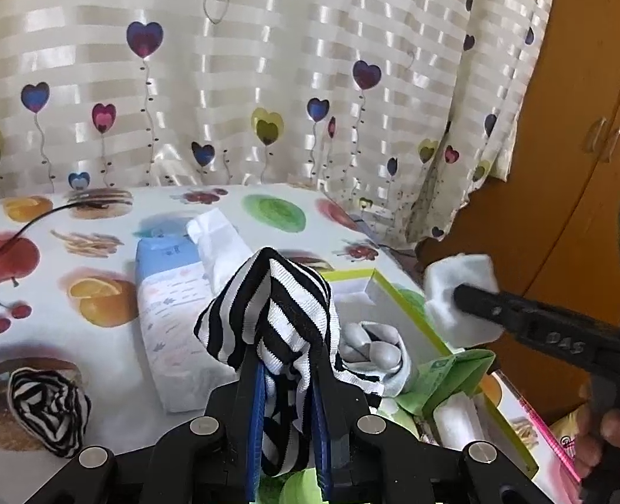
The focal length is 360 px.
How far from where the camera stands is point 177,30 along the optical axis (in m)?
0.47

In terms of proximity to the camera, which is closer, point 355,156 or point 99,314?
point 99,314

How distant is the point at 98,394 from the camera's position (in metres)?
0.22

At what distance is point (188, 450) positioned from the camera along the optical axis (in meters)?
0.07

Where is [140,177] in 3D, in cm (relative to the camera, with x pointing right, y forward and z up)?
(-29.9, 58.6, 13.4)

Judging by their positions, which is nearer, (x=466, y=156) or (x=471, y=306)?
(x=471, y=306)

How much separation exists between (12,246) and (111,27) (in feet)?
1.18

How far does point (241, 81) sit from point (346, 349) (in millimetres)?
524

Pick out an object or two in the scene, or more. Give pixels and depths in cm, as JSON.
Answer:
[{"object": "green cloth", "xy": [450, 369], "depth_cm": 26.4}, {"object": "grey sock", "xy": [371, 340], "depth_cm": 23.6}, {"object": "black-and-white striped sock", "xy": [277, 308], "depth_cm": 10.9}, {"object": "box", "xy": [412, 313], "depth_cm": 36.3}]

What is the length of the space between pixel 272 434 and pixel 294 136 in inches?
25.43

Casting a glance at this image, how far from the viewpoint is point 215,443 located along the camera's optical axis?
71 mm

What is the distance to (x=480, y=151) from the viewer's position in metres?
0.88

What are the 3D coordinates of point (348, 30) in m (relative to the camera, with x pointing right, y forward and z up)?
(0.083, 0.624, 0.439)

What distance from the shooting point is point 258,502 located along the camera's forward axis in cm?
19.4

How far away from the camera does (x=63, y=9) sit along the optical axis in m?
0.34

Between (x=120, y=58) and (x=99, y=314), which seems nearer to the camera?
(x=99, y=314)

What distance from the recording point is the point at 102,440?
7.55 inches

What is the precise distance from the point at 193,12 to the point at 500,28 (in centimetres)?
74.0
